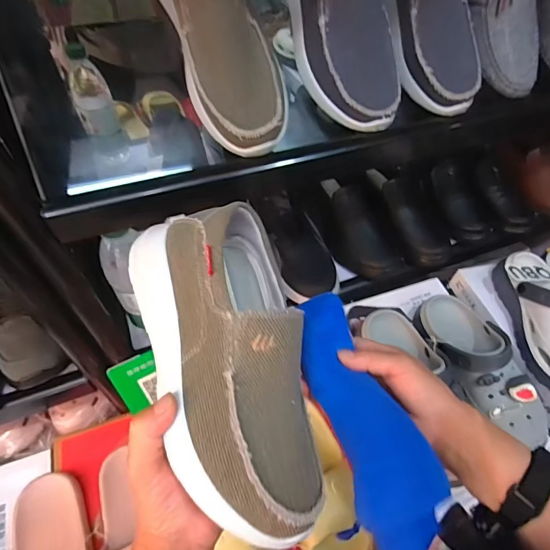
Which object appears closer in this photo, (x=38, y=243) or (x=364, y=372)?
(x=364, y=372)

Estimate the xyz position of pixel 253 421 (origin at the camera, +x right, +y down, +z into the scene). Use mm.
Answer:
(-13, 102, 282)

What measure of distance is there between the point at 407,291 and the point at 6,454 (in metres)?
0.692

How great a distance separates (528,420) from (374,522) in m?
0.324

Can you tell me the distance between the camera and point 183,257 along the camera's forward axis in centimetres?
32.4

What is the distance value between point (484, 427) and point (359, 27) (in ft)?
1.363

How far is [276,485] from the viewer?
0.897 ft

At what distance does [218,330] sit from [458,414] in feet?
0.700

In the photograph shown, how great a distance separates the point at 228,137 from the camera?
0.414 m

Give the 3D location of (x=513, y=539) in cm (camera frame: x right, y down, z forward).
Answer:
(19.2, 21.3, 30.1)

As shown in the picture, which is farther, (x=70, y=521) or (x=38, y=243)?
(x=70, y=521)

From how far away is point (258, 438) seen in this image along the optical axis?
0.919ft

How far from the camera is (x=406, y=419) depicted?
0.321 m

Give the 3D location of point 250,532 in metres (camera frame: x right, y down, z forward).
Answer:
(-0.014, 0.170, 0.268)

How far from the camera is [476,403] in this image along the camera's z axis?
524 millimetres

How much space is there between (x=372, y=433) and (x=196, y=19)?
39.2 centimetres

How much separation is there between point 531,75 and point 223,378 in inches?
21.32

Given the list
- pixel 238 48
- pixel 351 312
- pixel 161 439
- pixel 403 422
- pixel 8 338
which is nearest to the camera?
pixel 161 439

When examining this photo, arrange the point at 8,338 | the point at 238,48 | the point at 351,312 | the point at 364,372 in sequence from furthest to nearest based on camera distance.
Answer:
the point at 351,312
the point at 8,338
the point at 238,48
the point at 364,372

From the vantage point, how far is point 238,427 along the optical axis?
274 mm

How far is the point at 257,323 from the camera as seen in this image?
292 millimetres

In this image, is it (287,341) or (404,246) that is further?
(404,246)

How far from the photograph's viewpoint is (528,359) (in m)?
0.557
